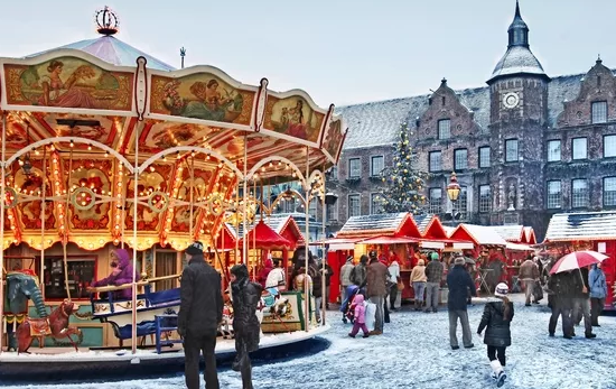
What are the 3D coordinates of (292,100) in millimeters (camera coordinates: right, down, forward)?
(-259, -1613, 13430)

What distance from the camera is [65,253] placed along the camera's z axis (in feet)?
45.1

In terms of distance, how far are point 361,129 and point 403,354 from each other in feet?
148

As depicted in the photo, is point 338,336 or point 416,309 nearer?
point 338,336

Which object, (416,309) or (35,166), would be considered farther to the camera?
(416,309)

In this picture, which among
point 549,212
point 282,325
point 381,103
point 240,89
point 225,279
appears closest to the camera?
point 240,89

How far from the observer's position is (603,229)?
82.4 ft

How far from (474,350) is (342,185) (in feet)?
143

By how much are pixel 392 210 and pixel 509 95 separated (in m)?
10.7

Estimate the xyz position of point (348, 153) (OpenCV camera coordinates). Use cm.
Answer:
(298, -302, 5695)

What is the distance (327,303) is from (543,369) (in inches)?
575

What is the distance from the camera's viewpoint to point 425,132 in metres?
54.8

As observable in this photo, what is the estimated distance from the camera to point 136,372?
11.7 meters

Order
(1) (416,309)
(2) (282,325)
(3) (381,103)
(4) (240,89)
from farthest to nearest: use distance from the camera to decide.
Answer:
(3) (381,103)
(1) (416,309)
(2) (282,325)
(4) (240,89)

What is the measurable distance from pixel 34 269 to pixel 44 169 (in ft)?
6.09

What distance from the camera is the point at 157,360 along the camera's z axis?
12433 millimetres

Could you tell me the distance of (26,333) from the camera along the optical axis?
39.0 feet

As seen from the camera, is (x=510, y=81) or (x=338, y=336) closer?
(x=338, y=336)

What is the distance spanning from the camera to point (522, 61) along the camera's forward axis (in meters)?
49.7

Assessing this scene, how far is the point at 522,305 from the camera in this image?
26.2 m

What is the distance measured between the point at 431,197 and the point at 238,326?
45213 millimetres

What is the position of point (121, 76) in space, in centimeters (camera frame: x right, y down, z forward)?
(-273, -172, 1148)

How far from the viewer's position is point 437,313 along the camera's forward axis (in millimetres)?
22895
